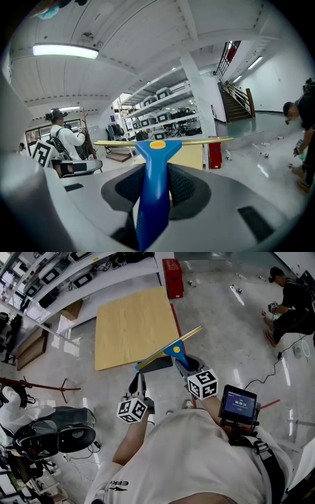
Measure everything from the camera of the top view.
For the spot at (x=161, y=92) versus the spot at (x=125, y=151), closer to the camera is the spot at (x=161, y=92).
The estimated depth of the spot at (x=165, y=74) from the camera is 1.1 metres.
A string stretched from the spot at (x=220, y=171) to the spot at (x=222, y=117) would measure 2.9 metres.
Seen from the camera, of the spot at (x=220, y=171) and the spot at (x=222, y=117) the further one is the spot at (x=222, y=117).
The estimated depth of the spot at (x=100, y=122) from the camera is 3.9 metres.
